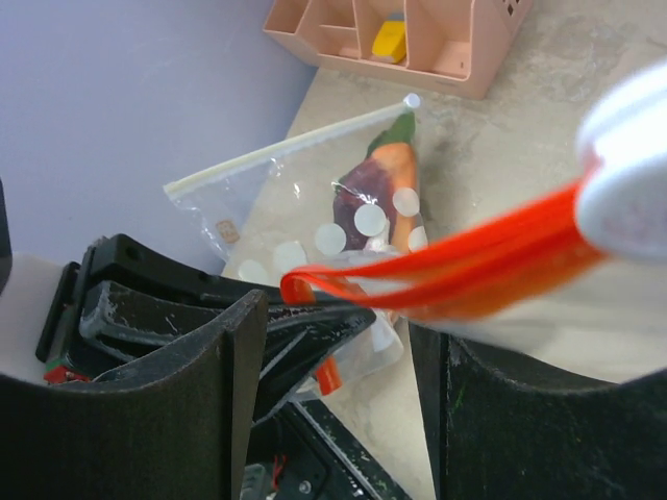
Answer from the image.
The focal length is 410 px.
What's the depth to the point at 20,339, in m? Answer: around 0.134 m
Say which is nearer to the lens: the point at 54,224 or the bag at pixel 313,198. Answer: the bag at pixel 313,198
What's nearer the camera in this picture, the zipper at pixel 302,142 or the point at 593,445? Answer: the point at 593,445
